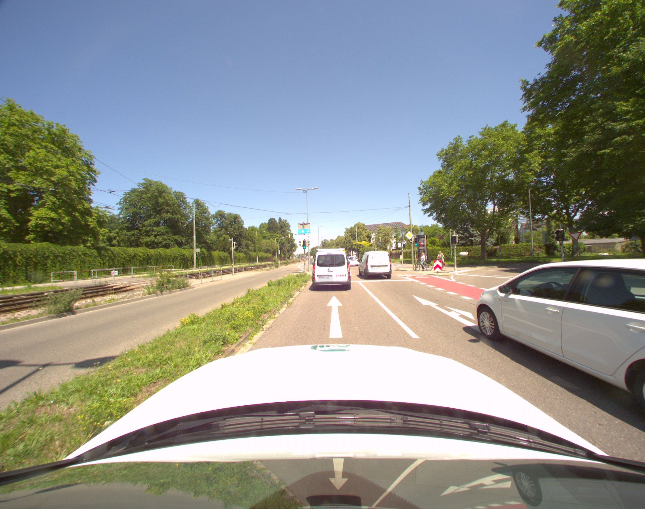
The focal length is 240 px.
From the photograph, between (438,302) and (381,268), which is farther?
(381,268)

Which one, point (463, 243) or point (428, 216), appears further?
point (463, 243)

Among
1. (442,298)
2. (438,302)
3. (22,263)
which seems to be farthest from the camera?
(22,263)

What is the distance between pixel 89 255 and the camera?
2181cm

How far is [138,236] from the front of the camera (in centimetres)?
4127

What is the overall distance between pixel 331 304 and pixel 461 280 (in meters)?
9.66

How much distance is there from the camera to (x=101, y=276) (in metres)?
19.5

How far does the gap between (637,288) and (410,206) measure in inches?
1435

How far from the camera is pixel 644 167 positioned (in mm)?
12239

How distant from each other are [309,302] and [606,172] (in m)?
17.0

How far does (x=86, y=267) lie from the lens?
70.4 feet

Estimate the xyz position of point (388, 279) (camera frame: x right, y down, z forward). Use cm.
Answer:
(381, 160, 1489)

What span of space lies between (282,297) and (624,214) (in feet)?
60.6

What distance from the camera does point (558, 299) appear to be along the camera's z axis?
122 inches

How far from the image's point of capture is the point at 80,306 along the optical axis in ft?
26.7

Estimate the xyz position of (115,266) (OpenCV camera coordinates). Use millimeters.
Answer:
(-21611, 1357, 24690)

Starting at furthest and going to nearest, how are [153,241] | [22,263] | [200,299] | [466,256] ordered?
[466,256] > [153,241] > [22,263] > [200,299]

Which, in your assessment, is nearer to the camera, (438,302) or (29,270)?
(438,302)

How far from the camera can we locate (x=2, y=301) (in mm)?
10388

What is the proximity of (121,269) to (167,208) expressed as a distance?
14760 mm

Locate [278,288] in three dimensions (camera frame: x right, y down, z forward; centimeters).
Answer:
(-188, 135, 941)

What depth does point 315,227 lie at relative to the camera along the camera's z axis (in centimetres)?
5729

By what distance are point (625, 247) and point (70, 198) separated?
8294 centimetres
